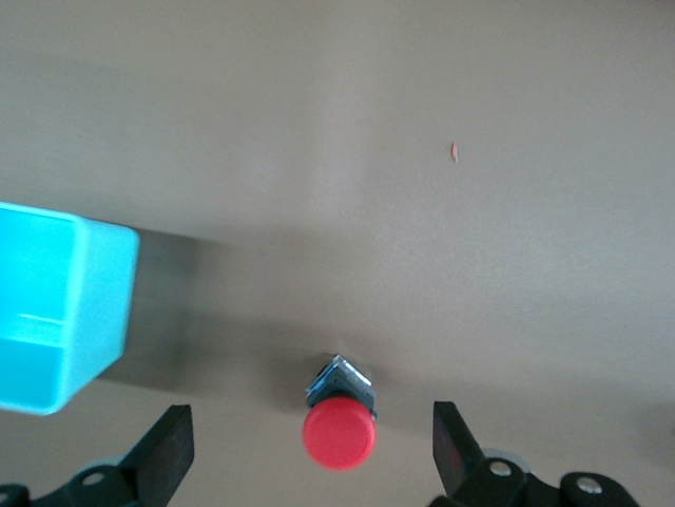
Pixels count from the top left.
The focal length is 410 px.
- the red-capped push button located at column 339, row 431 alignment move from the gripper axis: right 0.4 in, down 1.2 in
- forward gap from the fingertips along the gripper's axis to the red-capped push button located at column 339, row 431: 1.6 in
